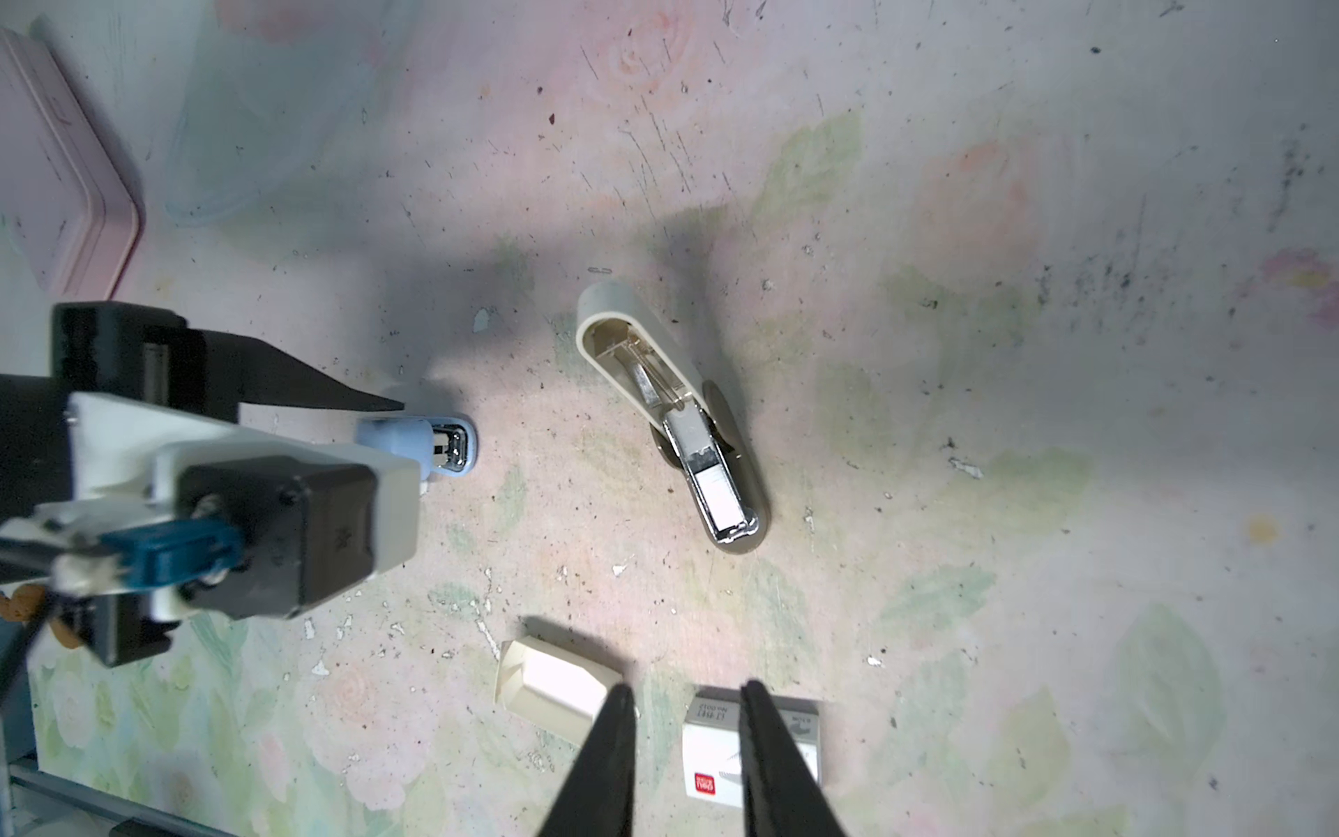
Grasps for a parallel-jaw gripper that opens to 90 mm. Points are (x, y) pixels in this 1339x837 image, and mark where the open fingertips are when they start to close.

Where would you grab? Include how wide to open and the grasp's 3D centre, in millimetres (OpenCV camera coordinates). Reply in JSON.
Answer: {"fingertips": [[585, 407], [723, 339]], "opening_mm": 58, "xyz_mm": [-11, -21, 169]}

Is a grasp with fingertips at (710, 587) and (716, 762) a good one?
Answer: No

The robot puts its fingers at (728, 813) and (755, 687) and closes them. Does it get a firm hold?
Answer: Yes

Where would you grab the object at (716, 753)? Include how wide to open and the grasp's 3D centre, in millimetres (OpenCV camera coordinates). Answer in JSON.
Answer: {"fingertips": [[672, 732], [763, 750]], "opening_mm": 41, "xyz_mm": [15, 123, 206]}

